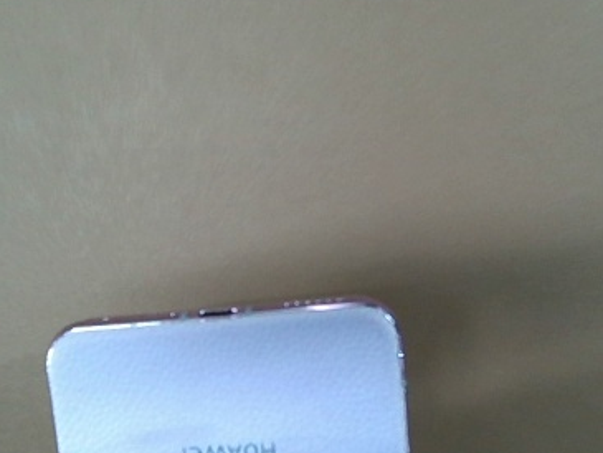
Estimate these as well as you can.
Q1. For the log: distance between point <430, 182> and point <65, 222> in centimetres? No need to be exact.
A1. roughly 11 centimetres

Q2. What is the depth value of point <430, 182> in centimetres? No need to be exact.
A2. roughly 19 centimetres

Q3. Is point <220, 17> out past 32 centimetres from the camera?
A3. no

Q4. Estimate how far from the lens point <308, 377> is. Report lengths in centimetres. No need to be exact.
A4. roughly 13 centimetres

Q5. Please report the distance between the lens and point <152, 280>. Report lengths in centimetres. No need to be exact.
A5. roughly 19 centimetres

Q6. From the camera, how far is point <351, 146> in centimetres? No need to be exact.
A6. roughly 19 centimetres

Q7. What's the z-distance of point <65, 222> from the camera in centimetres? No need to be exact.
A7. roughly 19 centimetres

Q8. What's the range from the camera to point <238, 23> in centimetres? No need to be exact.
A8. roughly 19 centimetres

